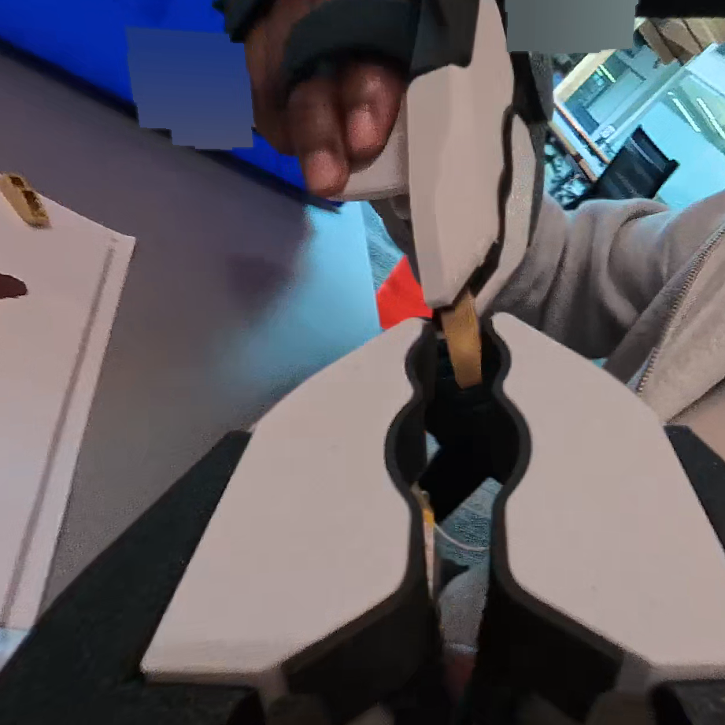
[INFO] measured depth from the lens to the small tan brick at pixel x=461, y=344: 0.14 metres.
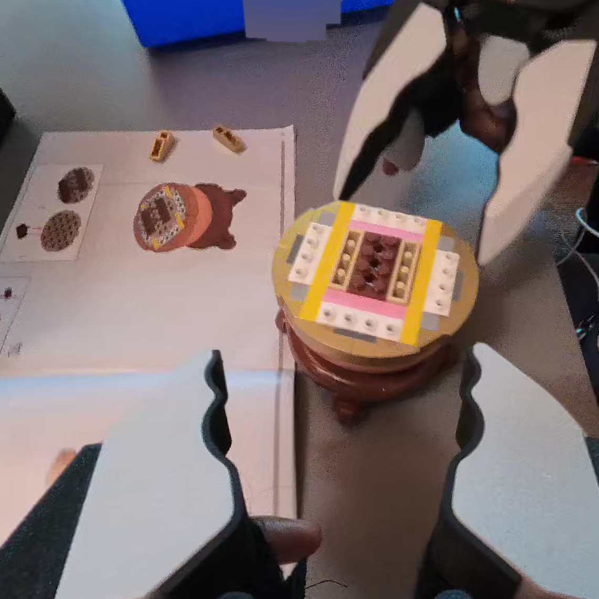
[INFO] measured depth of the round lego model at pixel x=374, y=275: 0.17 metres.
